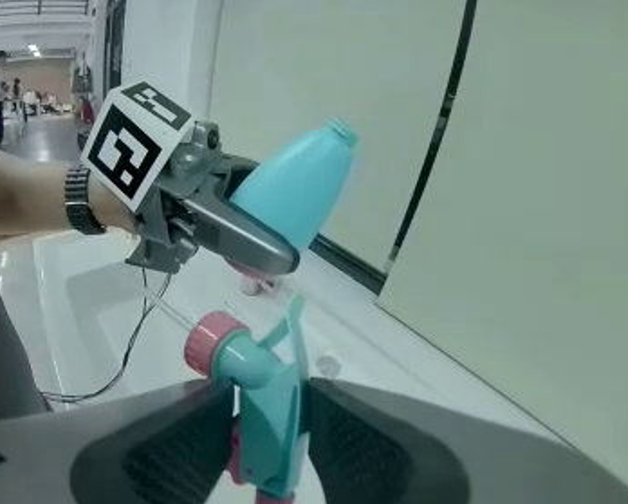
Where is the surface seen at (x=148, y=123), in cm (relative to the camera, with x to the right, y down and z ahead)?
(-11.1, -8.9, 15.4)

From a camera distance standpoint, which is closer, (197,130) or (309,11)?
(197,130)

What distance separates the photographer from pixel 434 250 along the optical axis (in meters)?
1.142

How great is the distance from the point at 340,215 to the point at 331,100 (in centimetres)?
59.5

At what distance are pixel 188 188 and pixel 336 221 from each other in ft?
4.248

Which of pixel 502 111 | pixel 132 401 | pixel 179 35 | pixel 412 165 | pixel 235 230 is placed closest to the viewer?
pixel 132 401

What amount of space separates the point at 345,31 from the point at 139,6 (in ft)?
9.548

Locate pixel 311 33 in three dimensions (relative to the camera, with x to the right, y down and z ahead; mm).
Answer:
(21, -1155, 1217)

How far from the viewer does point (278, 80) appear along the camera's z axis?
1.446 metres

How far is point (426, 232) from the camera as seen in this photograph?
3.760 ft

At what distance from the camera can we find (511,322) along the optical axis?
3.188ft

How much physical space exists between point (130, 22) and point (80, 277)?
12.458 ft

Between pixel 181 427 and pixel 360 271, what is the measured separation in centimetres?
140.4

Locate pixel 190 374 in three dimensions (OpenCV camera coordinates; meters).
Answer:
(-0.262, 0.271, 0.524)

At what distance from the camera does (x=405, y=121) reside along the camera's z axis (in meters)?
1.080

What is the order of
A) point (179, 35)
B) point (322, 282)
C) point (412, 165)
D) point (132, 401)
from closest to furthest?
point (132, 401), point (412, 165), point (322, 282), point (179, 35)

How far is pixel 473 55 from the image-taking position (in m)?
0.823

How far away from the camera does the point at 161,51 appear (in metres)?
1.917

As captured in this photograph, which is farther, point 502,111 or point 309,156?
point 502,111

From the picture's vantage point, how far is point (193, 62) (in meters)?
1.692

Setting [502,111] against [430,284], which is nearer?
[502,111]

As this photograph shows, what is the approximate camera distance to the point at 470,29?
31.29 inches

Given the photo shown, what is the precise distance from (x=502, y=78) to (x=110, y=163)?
1173mm
